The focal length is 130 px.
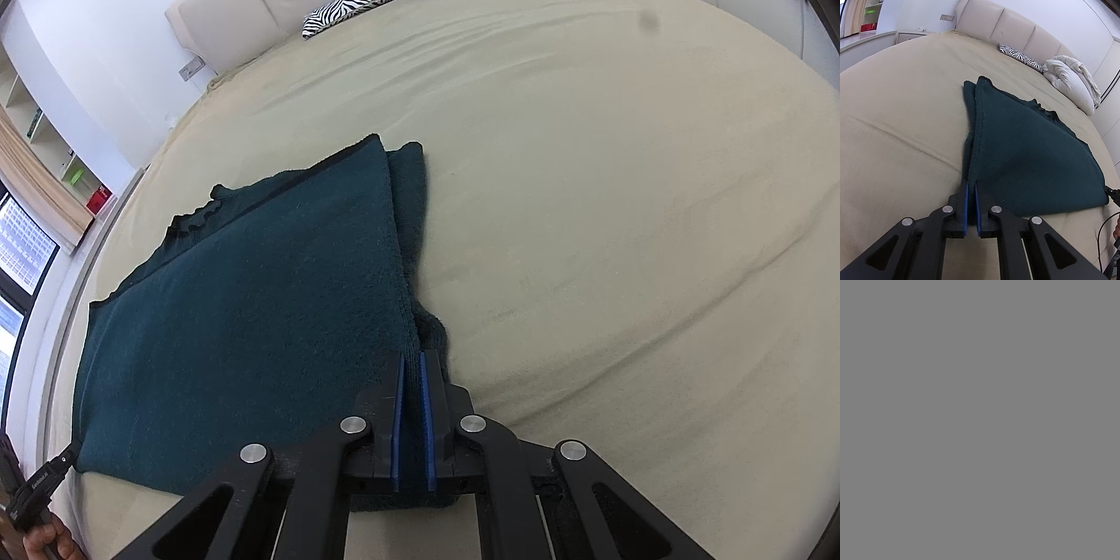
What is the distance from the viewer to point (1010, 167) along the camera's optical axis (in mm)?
161

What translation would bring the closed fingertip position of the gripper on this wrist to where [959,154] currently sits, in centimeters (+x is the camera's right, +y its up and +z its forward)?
(-1.1, 2.8, 1.6)

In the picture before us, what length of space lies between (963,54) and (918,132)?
48.7 centimetres

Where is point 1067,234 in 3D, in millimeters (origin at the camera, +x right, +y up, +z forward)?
(161, -159, 149)

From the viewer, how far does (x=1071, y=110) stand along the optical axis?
715 mm

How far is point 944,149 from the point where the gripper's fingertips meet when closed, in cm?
4.5

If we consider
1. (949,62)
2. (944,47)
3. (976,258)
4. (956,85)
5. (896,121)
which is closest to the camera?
(976,258)

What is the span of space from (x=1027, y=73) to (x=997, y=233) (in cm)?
93.7

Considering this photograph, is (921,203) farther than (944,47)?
No

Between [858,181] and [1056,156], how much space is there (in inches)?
11.42

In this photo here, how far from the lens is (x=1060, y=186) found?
0.187 metres

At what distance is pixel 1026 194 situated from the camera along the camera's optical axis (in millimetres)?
150

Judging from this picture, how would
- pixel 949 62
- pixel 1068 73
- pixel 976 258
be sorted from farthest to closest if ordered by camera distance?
pixel 1068 73 → pixel 949 62 → pixel 976 258

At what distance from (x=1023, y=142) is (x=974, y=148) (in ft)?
0.283

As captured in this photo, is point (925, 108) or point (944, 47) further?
point (944, 47)

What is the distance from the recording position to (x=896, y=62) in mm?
235

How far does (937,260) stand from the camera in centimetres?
3.7

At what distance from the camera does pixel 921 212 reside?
8.8cm

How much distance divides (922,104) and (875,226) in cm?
16.0

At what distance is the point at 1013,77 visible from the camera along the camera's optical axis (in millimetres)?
511

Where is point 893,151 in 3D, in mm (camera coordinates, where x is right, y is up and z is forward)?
(-84, -10, 109)

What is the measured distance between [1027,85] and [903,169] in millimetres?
585

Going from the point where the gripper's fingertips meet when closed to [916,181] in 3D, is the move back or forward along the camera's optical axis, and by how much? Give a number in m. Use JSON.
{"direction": "back", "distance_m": 0.024}

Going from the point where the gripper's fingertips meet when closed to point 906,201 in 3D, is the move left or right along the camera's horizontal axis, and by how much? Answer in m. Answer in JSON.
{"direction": "left", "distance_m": 0.049}

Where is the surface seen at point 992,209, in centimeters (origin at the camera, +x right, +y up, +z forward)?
(0.9, -4.4, 7.7)

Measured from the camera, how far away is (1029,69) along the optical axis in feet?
3.495

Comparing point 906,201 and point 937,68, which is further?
point 937,68
